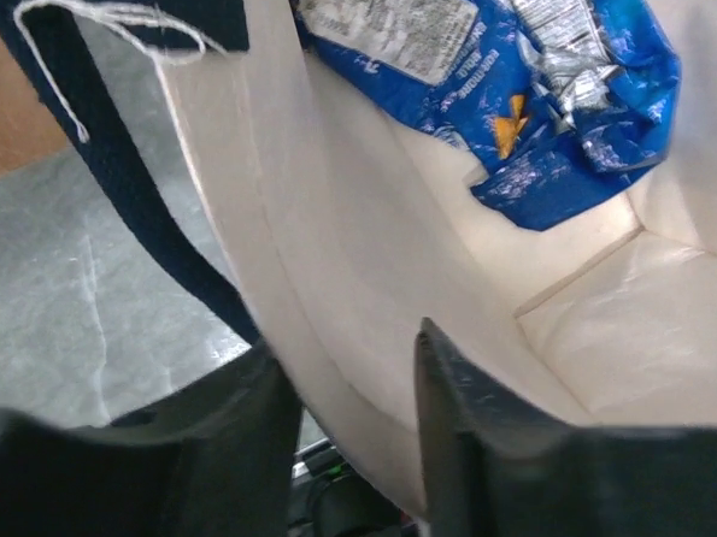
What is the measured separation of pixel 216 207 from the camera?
101 millimetres

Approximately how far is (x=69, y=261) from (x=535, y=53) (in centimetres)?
31.2

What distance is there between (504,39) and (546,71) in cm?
3.4

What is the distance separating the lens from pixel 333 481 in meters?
0.38

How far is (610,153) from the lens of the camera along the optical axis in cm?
31.6

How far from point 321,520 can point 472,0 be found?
341mm

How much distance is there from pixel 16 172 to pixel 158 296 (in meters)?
0.11

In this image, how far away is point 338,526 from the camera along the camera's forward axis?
0.34 m

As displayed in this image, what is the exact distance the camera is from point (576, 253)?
1.203 feet

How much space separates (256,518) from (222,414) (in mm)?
24

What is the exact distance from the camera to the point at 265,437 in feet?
0.32

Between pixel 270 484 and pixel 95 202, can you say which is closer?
pixel 270 484

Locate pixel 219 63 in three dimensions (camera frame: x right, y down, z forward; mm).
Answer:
(-26, -39, 100)

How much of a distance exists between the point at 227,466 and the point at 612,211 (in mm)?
359

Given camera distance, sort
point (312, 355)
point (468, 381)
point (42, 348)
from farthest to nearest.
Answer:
1. point (42, 348)
2. point (312, 355)
3. point (468, 381)

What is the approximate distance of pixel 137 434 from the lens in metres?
0.07

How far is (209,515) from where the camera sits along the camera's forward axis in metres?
0.07

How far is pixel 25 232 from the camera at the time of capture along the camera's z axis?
318mm

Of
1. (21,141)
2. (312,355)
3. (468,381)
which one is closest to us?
(468,381)

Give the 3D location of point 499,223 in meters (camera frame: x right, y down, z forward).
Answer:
(0.098, -0.031, 0.355)

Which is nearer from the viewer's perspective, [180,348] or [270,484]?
[270,484]

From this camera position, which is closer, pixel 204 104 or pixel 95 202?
pixel 204 104

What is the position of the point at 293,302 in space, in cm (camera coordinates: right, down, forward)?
(-1.4, 0.7, 11.3)
